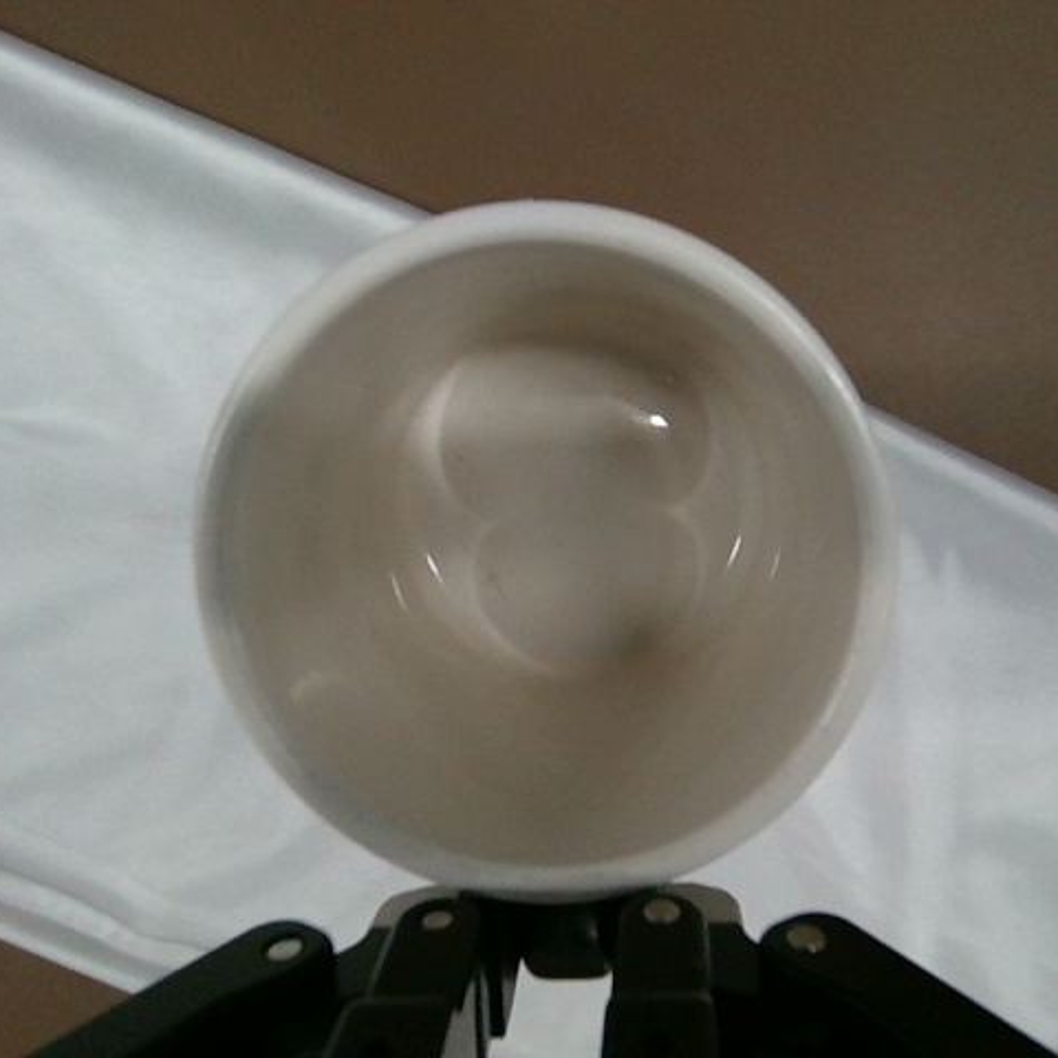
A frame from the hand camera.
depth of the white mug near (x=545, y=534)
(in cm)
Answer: 20 cm
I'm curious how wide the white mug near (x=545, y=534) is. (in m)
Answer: 0.10 m
